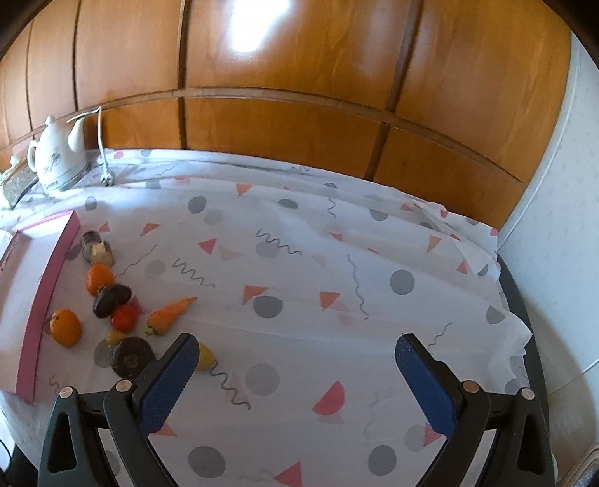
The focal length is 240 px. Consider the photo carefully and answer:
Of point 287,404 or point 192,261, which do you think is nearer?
point 287,404

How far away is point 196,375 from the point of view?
180mm

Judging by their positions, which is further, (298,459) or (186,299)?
(186,299)

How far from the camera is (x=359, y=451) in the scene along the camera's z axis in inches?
5.78

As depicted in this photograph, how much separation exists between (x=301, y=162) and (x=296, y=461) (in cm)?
46.2

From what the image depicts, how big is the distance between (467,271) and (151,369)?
0.432m

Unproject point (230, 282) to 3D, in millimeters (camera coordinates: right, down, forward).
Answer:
(-80, 44, 266)

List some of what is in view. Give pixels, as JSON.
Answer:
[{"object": "tray", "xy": [53, 264]}, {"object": "oranges", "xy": [65, 326]}]

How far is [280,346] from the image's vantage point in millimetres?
218

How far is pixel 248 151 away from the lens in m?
0.447

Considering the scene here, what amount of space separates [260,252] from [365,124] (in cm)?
29.5

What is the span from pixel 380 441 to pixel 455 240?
33.5cm

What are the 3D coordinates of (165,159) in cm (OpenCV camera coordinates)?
(-28.5, -18.5, 43.3)

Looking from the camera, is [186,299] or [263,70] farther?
[263,70]

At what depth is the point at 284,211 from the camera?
34.7cm

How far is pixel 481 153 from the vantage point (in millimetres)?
357

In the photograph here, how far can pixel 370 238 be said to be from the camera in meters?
0.346

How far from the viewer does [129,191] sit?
1.083 feet
